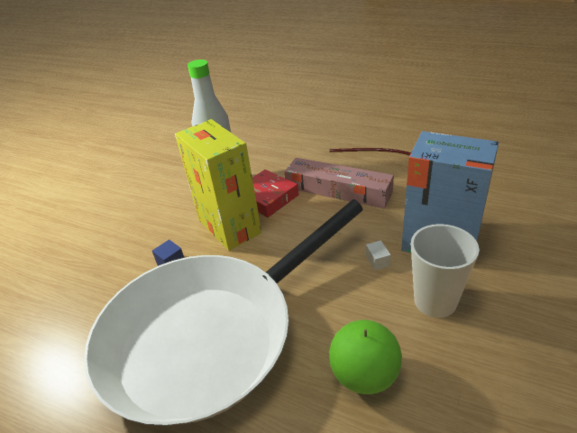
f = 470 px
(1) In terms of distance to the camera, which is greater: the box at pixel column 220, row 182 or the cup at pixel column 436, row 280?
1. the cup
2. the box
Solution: 2
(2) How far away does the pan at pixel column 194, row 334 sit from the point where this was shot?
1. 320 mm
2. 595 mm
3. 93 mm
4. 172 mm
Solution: 2
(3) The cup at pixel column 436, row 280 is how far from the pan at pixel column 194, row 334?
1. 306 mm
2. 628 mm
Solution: 1
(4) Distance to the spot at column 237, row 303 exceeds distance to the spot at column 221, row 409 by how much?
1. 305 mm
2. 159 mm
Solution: 2
